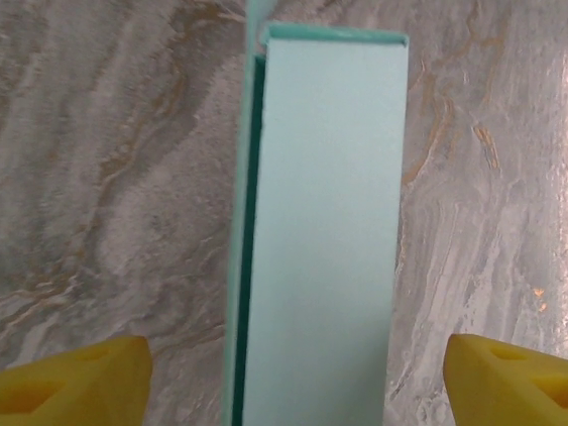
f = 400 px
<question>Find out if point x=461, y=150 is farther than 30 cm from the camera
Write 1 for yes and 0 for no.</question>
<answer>0</answer>
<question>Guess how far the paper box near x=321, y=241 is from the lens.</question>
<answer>Approx. 10.6 cm.</answer>
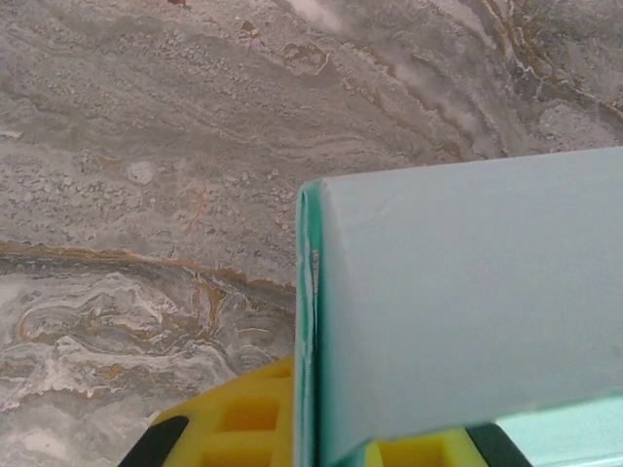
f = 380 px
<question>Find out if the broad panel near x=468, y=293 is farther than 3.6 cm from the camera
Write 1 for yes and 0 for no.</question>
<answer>1</answer>
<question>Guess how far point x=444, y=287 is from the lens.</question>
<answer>Approx. 7.8 cm.</answer>
